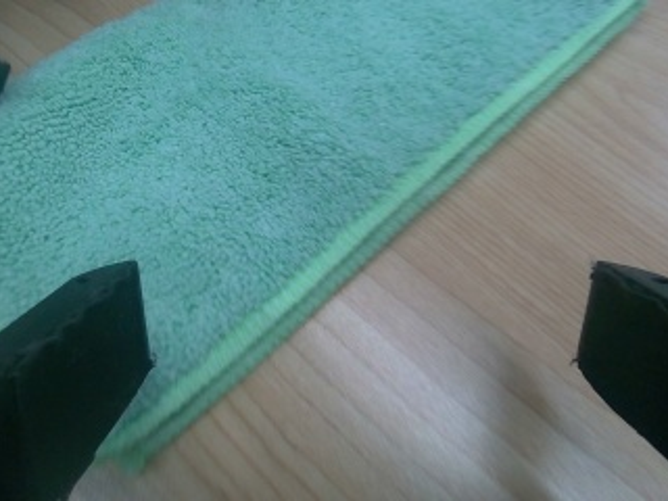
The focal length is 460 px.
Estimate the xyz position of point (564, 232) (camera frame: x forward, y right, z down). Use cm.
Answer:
(13.3, 6.7, -0.5)

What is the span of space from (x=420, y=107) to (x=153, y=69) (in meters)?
0.092

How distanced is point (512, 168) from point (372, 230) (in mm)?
53

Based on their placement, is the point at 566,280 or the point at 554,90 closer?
the point at 566,280

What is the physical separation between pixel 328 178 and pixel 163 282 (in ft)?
0.180

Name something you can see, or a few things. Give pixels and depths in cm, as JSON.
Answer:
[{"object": "towel", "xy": [264, 170], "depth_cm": 13.6}]

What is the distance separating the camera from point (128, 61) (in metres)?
0.155

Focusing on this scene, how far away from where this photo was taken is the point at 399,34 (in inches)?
6.43

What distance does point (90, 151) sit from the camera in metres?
0.129

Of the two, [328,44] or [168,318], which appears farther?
[328,44]

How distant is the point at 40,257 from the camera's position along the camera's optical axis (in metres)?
0.107

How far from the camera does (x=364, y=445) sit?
0.107m

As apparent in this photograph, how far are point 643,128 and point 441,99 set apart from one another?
0.223 ft

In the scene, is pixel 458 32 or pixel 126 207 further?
pixel 458 32

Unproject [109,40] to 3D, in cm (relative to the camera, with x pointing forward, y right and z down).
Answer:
(16.0, -8.1, -7.6)

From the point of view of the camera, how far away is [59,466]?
0.198ft

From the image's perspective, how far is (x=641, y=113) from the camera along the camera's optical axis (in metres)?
0.155

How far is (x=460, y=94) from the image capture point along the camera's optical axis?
0.491 ft
